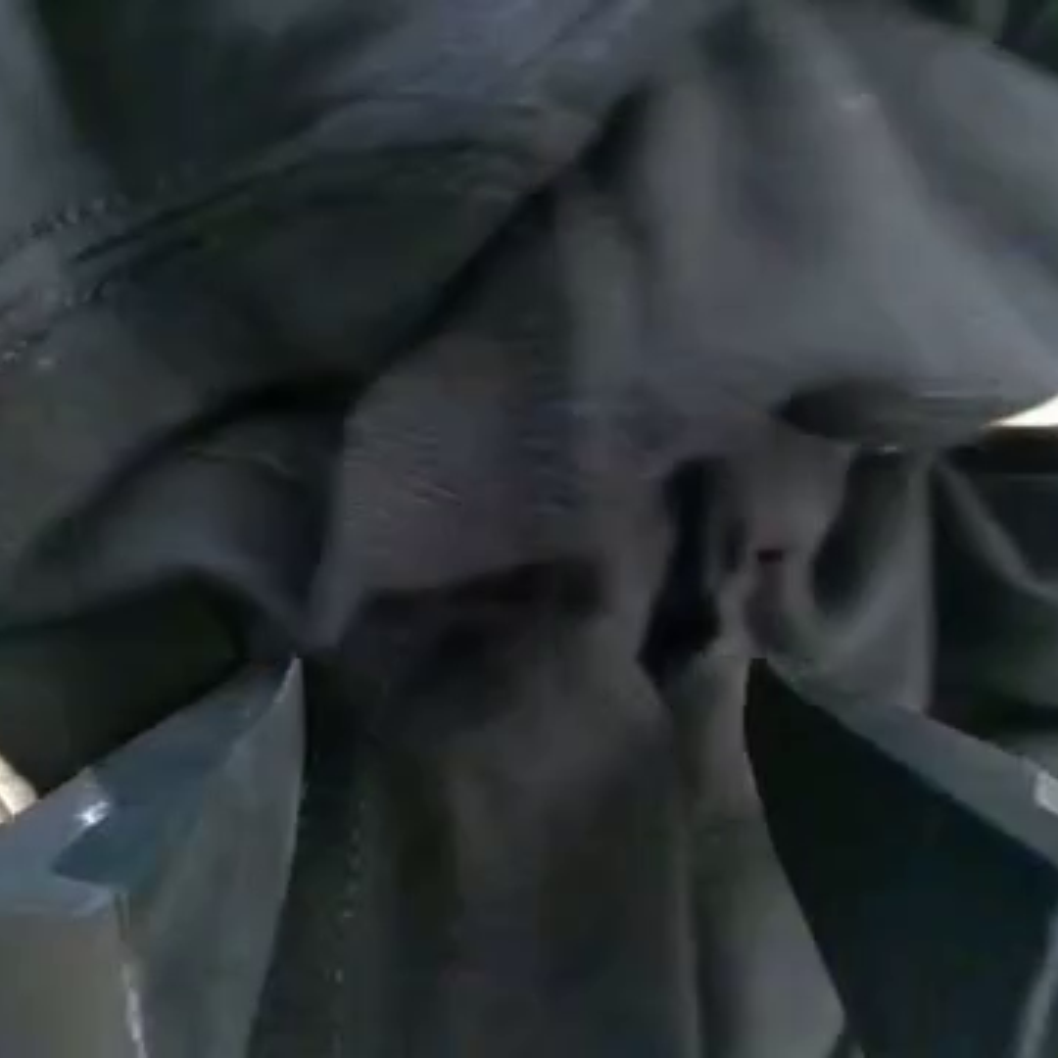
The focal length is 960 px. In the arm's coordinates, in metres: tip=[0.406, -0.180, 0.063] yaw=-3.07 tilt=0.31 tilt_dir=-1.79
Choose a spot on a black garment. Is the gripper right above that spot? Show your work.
Black garment: at (498, 442)
Where the gripper would land: (548, 691)
Offset right in the picture: about -0.010 m
Offset up in the picture: about 0.028 m
Picture right, in the arm's axes = (cos(yaw), sin(yaw)) = (cos(-3.07), sin(-3.07)) = (-0.997, -0.072)
Picture up, in the arm's axes = (-sin(yaw), cos(yaw)) = (0.072, -0.997)
Move = offset right * picture right + offset up * picture up = -0.010 * (-0.997, -0.072) + 0.028 * (0.072, -0.997) = (0.012, -0.027) m
New position = tip + move = (0.406, -0.180) + (0.012, -0.027) = (0.418, -0.207) m
Distance to move = sqrt(0.012^2 + (-0.027)^2) = 0.030 m
Lined up (within 0.02 m)? 0.030 >= 0.02, so no
